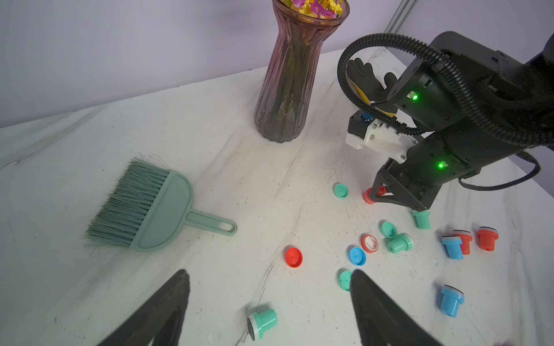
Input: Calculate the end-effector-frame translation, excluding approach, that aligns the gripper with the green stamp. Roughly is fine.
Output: The in-plane displacement between the gripper axis and the green stamp amounts to 10 mm to the left and 176 mm down.
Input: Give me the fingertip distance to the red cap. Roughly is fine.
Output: From the end effector fingertips to the red cap it is 217 mm.
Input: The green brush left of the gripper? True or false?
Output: True
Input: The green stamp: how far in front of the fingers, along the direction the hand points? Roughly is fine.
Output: In the pointing direction, the distance still to close between the jaws and the green stamp is 70 mm.
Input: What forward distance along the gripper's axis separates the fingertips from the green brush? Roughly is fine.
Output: Ignoring sideways offset, the green brush is ahead of the fingertips along the approach axis by 170 mm.
